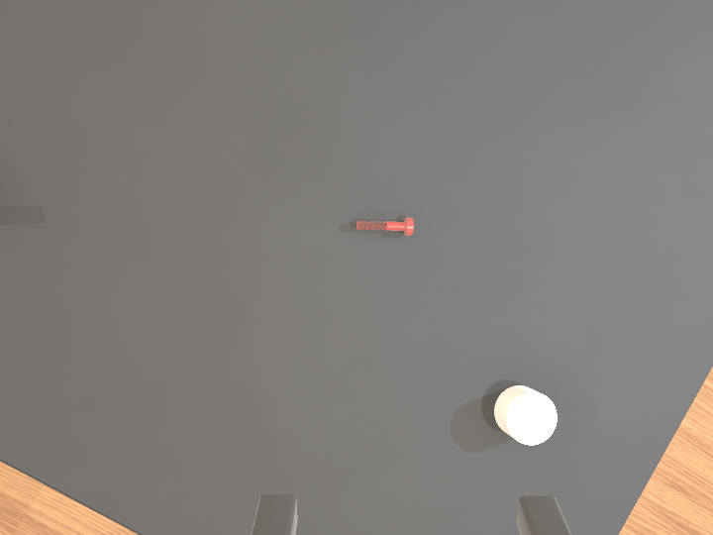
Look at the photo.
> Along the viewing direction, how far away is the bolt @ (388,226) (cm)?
Roughly 41.0 centimetres.
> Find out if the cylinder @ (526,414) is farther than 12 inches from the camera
Yes.
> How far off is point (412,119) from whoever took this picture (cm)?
Depth: 42.0 centimetres.
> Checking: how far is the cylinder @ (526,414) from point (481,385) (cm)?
Somewhere around 3.5 centimetres.
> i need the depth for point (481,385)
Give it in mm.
Close to 429 millimetres.
